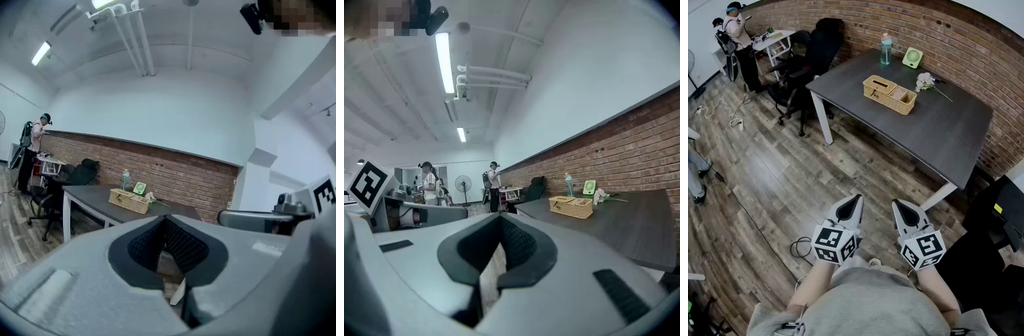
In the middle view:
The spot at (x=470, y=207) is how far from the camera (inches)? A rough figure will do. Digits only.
154
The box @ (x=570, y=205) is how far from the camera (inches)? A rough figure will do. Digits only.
24
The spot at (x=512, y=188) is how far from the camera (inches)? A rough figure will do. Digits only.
114
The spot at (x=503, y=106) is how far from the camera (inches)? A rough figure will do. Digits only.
105
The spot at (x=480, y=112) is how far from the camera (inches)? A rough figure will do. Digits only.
116
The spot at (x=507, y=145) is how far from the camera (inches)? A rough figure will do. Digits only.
124
